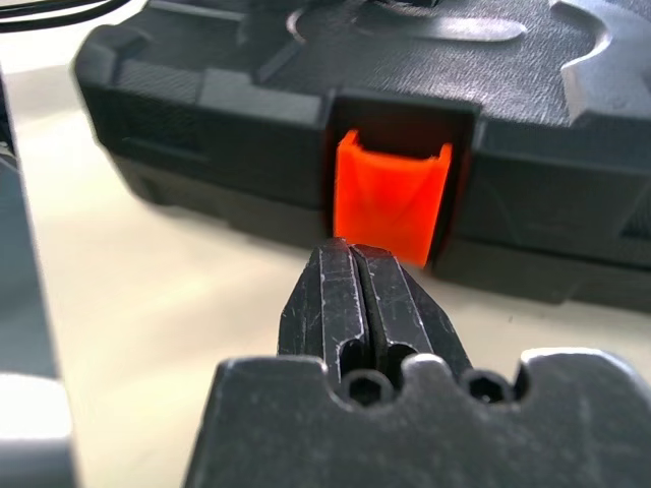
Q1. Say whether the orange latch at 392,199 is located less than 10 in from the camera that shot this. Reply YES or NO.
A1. YES

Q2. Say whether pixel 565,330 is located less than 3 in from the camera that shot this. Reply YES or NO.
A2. NO

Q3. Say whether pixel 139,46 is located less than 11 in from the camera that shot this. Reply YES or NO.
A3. YES

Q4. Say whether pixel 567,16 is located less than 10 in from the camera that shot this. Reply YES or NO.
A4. YES

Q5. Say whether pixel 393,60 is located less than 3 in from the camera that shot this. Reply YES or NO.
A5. NO

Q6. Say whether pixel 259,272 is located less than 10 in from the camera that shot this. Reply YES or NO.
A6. YES

